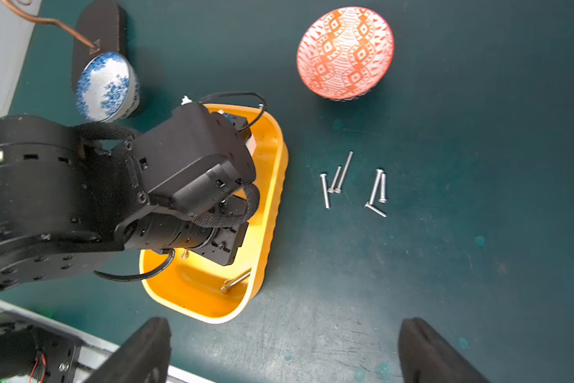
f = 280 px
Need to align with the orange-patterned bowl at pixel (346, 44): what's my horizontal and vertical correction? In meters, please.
Right: 0.093 m, then up: 0.066 m

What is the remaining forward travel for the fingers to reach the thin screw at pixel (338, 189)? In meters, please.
0.259 m

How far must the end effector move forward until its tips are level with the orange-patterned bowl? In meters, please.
0.363 m

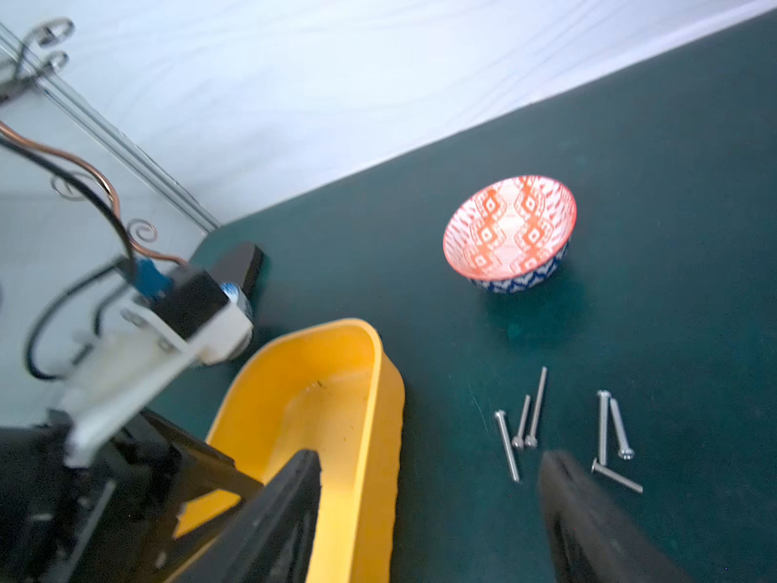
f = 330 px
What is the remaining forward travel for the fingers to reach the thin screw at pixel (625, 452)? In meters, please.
0.074 m

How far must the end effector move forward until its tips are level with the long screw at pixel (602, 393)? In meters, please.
0.107 m

